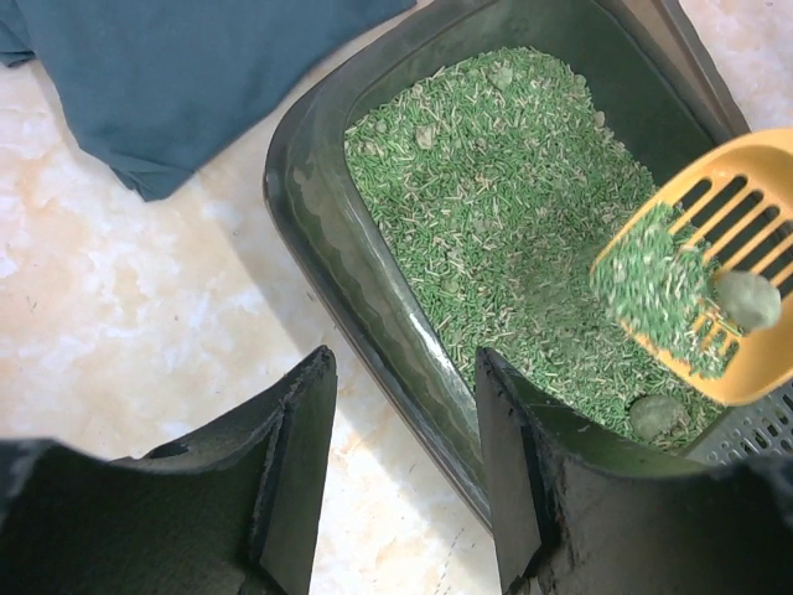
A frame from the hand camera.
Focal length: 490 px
Prompt: What is the lateral distance, with direction, from the gripper tips to the scoop?
Response: 16.4cm to the right

Prompt: Which is closest to the pincers, the green litter at pixel (497, 182) or the cloth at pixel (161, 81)?
Response: the green litter

Prompt: How far is the scoop beyond where the jaws currently end, along the gripper axis?
Response: 11.5cm

